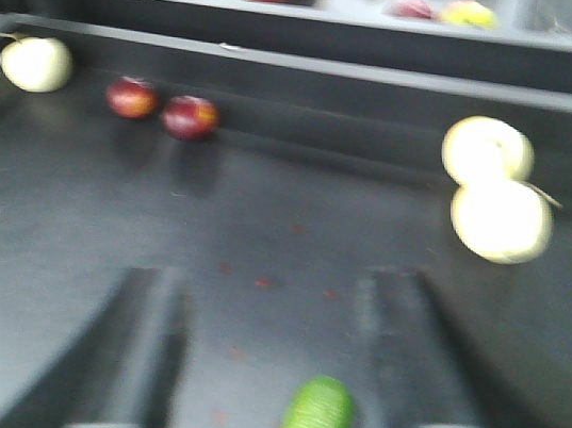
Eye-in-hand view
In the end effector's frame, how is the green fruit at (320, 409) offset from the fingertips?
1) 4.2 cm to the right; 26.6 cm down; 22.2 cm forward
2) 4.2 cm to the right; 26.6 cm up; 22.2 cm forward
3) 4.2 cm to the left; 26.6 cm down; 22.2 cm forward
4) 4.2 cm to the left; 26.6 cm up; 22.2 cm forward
1)

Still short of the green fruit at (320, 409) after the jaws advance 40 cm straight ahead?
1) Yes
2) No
2)

